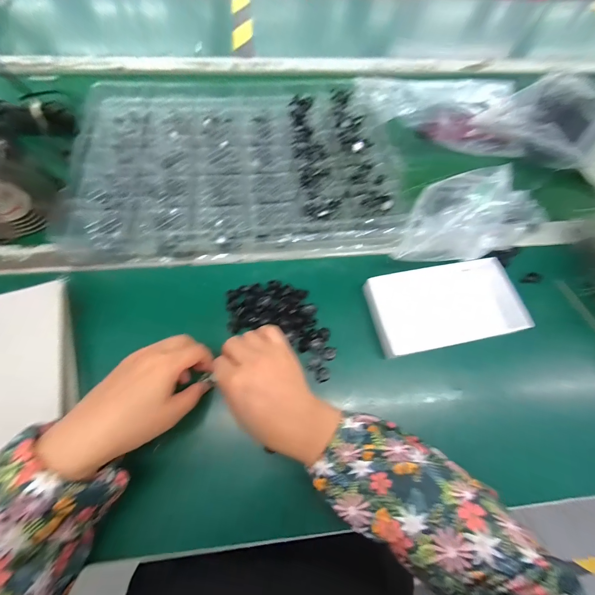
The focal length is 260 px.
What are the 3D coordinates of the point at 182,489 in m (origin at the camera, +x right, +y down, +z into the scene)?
(-0.123, 0.205, 0.283)

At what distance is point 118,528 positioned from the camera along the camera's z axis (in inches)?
9.58

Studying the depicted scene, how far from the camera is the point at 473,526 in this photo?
0.199m

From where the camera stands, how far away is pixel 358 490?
0.709 feet

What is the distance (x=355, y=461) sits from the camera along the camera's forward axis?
215mm

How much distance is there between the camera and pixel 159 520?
0.263 metres

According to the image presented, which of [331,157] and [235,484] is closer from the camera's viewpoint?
[235,484]

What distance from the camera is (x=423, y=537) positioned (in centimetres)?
20.0

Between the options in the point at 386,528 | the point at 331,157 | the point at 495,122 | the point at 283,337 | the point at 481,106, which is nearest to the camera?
the point at 386,528

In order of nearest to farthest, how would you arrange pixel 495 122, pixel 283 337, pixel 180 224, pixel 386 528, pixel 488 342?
pixel 386 528
pixel 283 337
pixel 180 224
pixel 495 122
pixel 488 342

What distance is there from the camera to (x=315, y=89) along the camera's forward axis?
1.506 feet

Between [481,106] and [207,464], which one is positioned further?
[481,106]

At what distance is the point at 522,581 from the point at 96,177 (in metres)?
0.579

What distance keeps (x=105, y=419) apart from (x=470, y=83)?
31.54 inches

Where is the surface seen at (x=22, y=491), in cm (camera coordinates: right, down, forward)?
(-17.3, 12.2, 16.6)

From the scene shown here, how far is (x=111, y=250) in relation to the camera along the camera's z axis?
333 mm

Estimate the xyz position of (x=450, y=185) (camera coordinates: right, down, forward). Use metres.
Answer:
(0.176, -0.128, 0.305)

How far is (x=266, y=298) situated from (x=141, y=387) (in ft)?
0.537

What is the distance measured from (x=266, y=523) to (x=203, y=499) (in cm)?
7.3

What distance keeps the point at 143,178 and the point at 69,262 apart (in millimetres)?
144

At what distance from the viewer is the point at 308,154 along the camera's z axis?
403 millimetres

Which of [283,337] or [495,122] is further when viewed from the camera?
[495,122]

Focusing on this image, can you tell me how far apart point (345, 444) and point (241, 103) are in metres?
0.525
